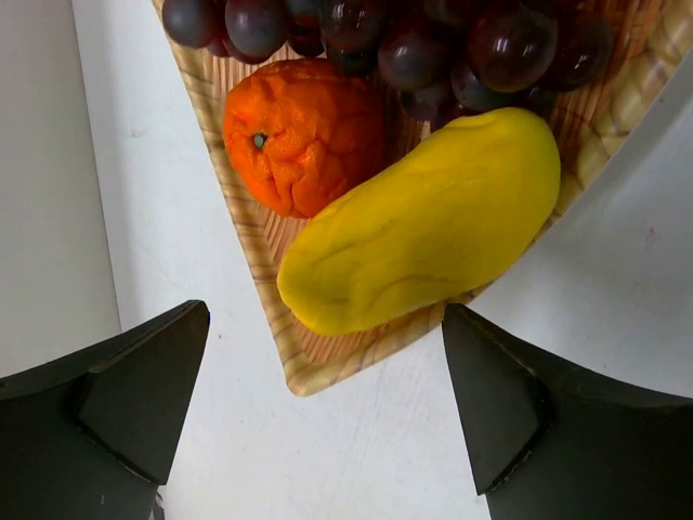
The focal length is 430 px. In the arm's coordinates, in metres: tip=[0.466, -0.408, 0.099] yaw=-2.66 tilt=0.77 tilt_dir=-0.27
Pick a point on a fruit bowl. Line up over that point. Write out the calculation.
Fruit bowl: at (325, 363)
Going straight down, the gripper lands at: (323, 311)
Error right in the picture ≈ -0.018 m
Error up in the picture ≈ -0.043 m
Picture right, in the arm's axes = (cos(yaw), sin(yaw)) = (cos(-2.66), sin(-2.66)) = (-0.886, -0.463)
Picture up, in the arm's axes = (-sin(yaw), cos(yaw)) = (0.463, -0.886)
Move = error right * picture right + error up * picture up = -0.018 * (-0.886, -0.463) + (-0.043) * (0.463, -0.886) = (-0.004, 0.046) m
New position = tip + move = (0.466, -0.408) + (-0.004, 0.046) = (0.462, -0.362) m
Distance to move = sqrt((-0.004)^2 + 0.046^2) = 0.046 m
Lined up already (within 0.02 m)? 0.046 >= 0.02, so no
